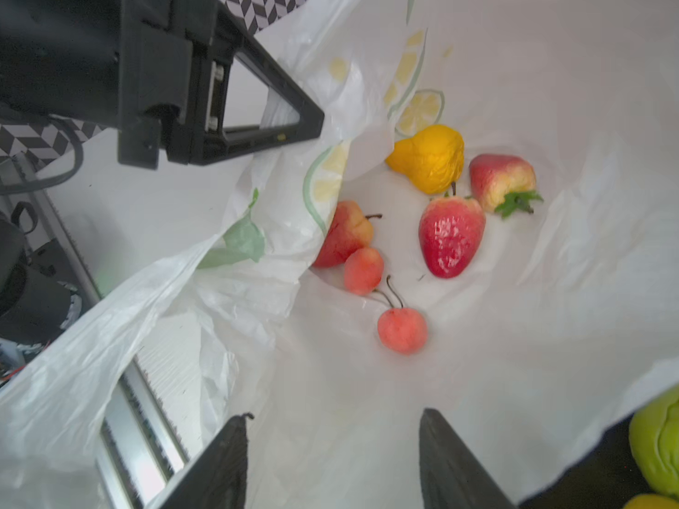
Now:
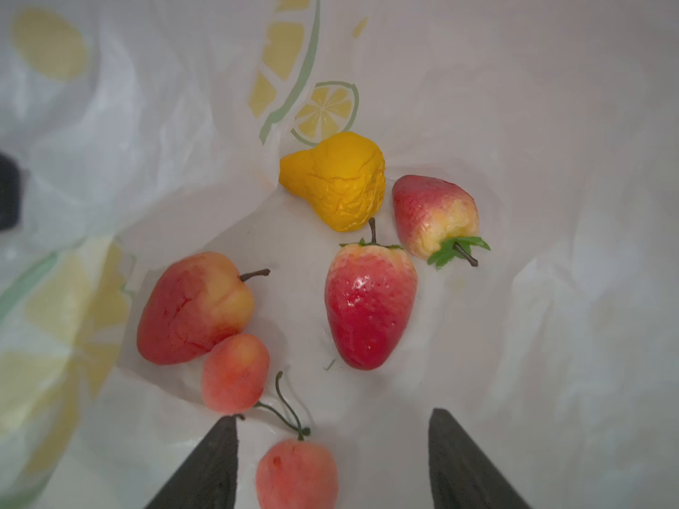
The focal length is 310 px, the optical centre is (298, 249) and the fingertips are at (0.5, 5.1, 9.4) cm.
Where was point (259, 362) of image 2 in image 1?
[376, 266]
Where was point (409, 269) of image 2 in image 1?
[479, 211]
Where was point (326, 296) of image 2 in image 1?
[419, 230]
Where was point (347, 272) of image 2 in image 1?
[435, 212]
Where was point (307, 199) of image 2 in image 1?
[405, 174]
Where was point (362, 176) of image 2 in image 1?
[448, 151]
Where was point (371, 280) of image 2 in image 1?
[452, 216]
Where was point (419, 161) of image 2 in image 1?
[490, 142]
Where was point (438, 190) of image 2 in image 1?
[504, 161]
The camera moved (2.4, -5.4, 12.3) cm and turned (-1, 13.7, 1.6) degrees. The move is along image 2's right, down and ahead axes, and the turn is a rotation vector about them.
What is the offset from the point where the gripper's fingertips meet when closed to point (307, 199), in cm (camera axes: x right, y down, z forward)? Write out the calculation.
Same point in image 1: (405, 174)
Lens distortion: small, but non-square pixels can throw off triangulation
Depth by eye ~ 24.7 cm
Right of the camera ~ 0.7 cm
Down from the camera ~ -3.7 cm
From the fingertips = (right, down, depth) - fingertips = (0.7, -3.7, 24.7) - (0.5, 5.1, 9.4) = (0.2, -8.8, 15.3) cm
Would the fingertips close on that exact spot? no
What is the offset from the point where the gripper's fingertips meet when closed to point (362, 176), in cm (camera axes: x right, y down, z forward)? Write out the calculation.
Same point in image 1: (448, 151)
Lens distortion: small, but non-square pixels can throw off triangulation
Depth by eye ~ 22.3 cm
Right of the camera ~ 4.6 cm
Down from the camera ~ -4.9 cm
From the fingertips = (right, down, depth) - fingertips = (4.6, -4.9, 22.3) - (0.5, 5.1, 9.4) = (4.1, -10.0, 12.9) cm
Would the fingertips close on that exact spot? no
